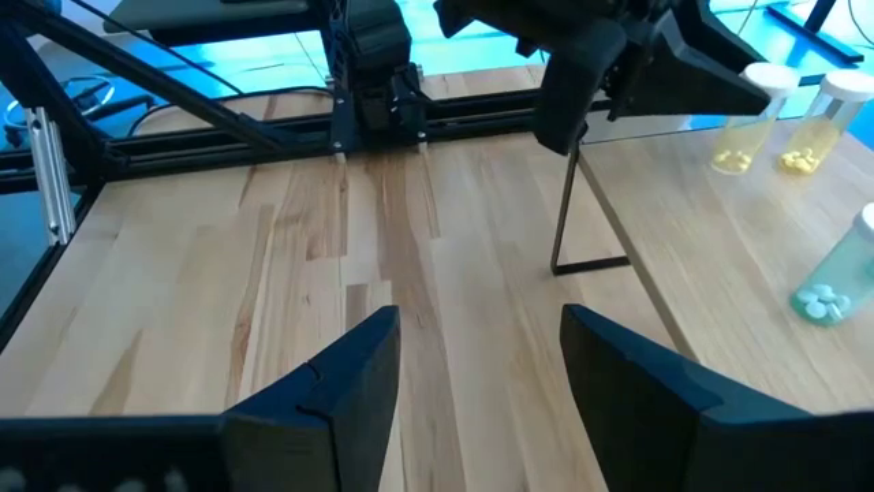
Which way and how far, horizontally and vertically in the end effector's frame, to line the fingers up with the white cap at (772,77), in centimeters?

right 18.0 centimeters; up 5.8 centimeters

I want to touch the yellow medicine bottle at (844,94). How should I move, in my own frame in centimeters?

right 21.7 centimeters; up 4.8 centimeters; forward 17.1 centimeters

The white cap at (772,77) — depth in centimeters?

approximately 25.7 centimeters

